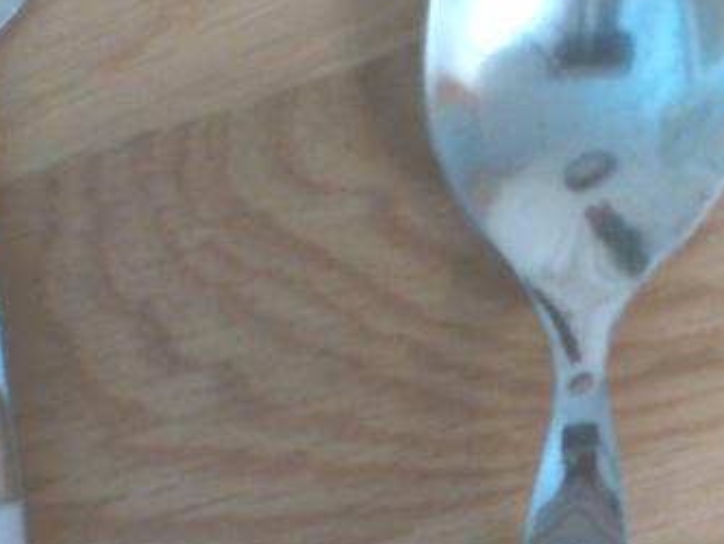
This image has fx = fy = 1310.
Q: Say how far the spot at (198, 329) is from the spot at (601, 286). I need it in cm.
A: ~4.3 cm
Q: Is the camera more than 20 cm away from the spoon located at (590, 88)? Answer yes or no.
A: no
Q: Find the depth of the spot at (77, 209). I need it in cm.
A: 14.5 cm, roughly.
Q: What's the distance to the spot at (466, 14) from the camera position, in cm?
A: It's 13.5 cm away.
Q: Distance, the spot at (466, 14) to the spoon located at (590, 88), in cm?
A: I get 1.5 cm.
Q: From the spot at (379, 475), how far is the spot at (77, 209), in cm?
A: The distance is about 4.5 cm.
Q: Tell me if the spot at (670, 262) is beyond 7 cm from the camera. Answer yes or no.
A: yes
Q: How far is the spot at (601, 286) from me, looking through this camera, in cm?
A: The spot at (601, 286) sits about 13.6 cm away.
